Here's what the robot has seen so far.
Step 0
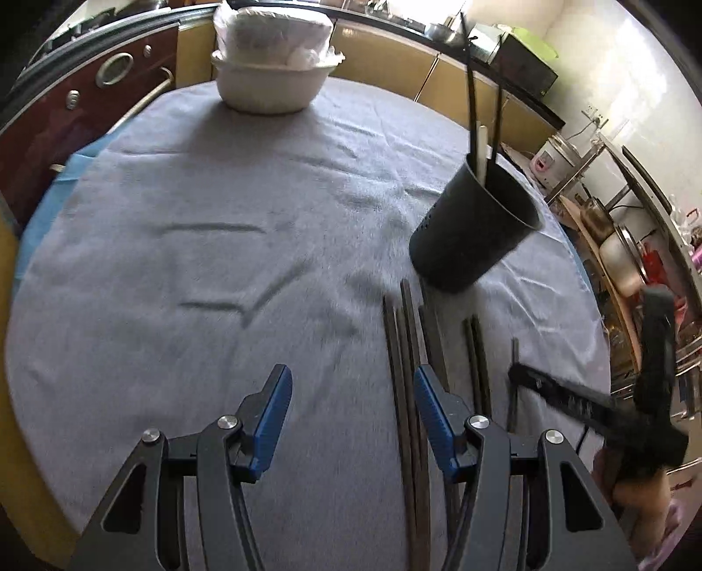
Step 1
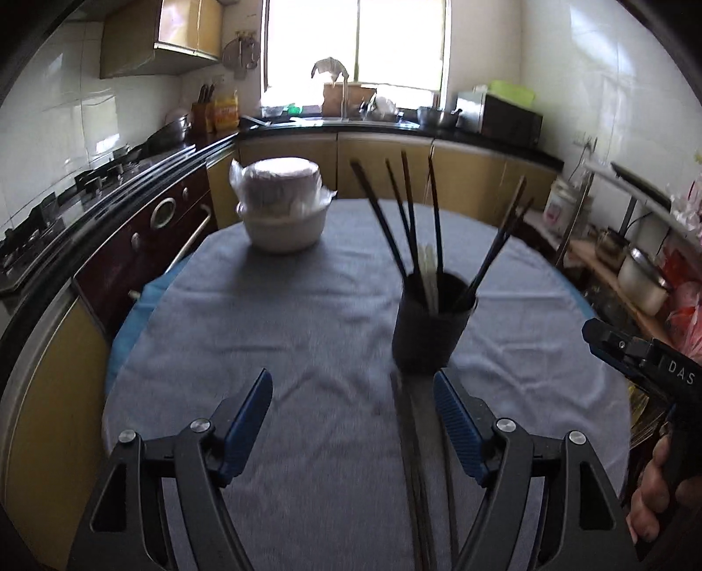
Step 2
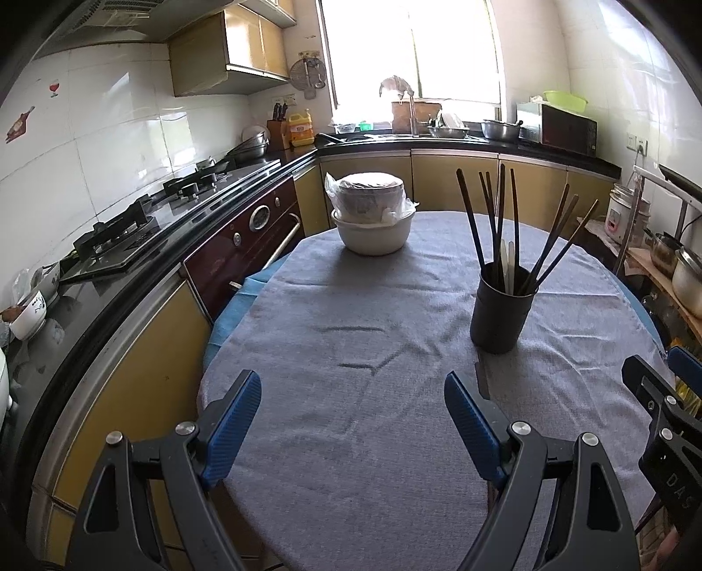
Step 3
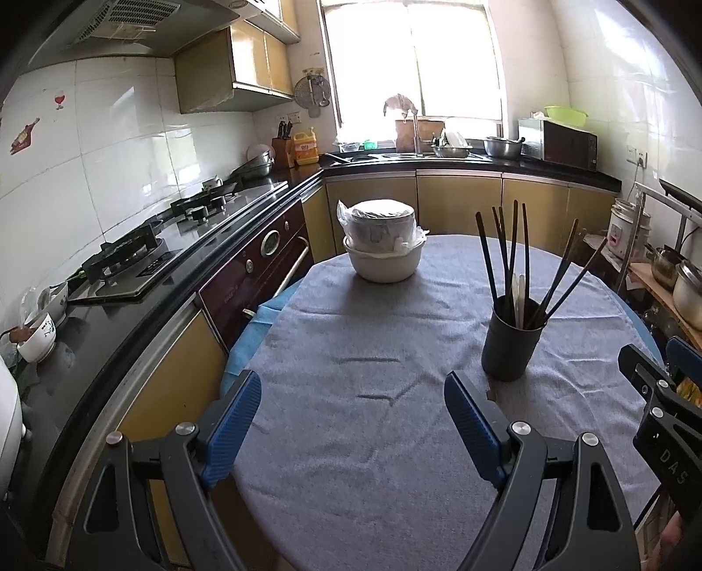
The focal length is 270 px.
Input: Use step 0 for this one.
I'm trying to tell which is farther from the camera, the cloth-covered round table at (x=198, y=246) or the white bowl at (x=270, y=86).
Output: The white bowl
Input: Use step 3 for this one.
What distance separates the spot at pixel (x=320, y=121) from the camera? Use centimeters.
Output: 146.1 centimetres
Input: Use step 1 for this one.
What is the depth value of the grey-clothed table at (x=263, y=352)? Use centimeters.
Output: 32.1 centimetres
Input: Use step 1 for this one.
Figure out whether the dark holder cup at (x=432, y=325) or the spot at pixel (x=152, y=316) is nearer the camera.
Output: The dark holder cup at (x=432, y=325)
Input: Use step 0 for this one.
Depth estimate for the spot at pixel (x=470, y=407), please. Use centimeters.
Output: 18.9 centimetres
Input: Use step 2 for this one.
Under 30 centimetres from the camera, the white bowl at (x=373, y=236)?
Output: No
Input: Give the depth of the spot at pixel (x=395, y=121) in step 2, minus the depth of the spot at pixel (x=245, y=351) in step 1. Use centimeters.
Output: 105.9 centimetres
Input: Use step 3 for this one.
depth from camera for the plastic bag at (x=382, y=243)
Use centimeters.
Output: 51.7 centimetres
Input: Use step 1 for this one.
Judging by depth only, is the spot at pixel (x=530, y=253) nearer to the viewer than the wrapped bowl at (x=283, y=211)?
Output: No
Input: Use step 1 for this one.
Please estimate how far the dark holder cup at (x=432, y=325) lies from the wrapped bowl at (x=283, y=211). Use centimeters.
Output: 30.2 centimetres
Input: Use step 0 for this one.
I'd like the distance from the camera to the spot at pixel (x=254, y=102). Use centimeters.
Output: 26.4 centimetres
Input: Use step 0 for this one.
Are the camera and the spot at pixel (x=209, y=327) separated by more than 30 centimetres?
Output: No
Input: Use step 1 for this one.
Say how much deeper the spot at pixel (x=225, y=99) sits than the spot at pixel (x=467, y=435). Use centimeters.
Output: 103.9 centimetres
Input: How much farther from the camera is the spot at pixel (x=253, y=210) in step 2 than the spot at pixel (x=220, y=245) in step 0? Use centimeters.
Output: 42.5 centimetres
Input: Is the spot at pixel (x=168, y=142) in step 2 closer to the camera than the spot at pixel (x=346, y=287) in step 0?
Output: No
